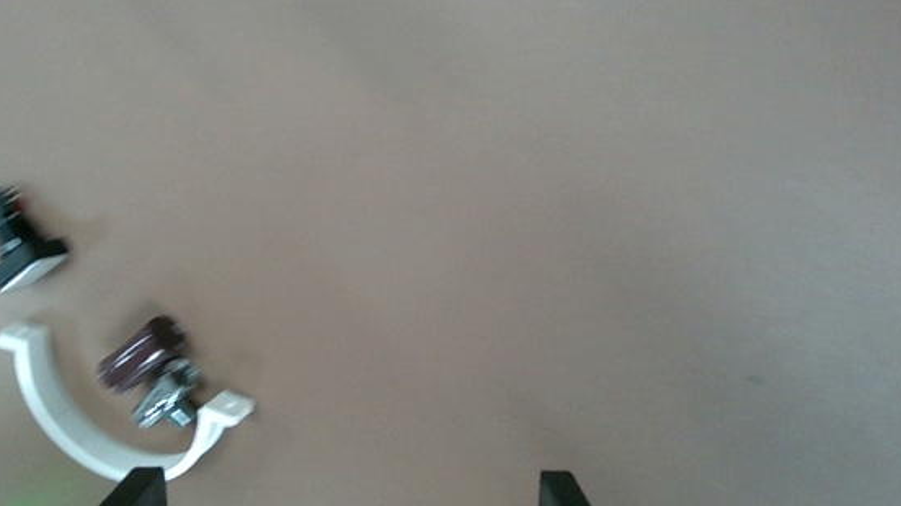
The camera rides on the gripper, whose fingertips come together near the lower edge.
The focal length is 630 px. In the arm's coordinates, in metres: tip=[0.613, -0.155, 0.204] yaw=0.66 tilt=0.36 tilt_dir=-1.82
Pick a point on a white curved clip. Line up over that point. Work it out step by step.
White curved clip: at (80, 438)
Where the gripper would land: (478, 265)
Error right in the picture ≈ -0.297 m
Error up in the picture ≈ -0.156 m
Picture right, in the arm's axes = (cos(yaw), sin(yaw)) = (cos(0.66), sin(0.66)) = (0.790, 0.613)
Picture up, in the arm's axes = (-sin(yaw), cos(yaw)) = (-0.613, 0.790)
Move = error right × picture right + error up × picture up = -0.297 × (0.790, 0.613) + (-0.156) × (-0.613, 0.790) = (-0.139, -0.305) m
Target = tip + move = (0.613, -0.155) + (-0.139, -0.305) = (0.474, -0.460) m
Length of the move = √((-0.139)² + (-0.305)²) = 0.335 m
Lined up already (within 0.02 m)? 0.335 ≥ 0.02, so no
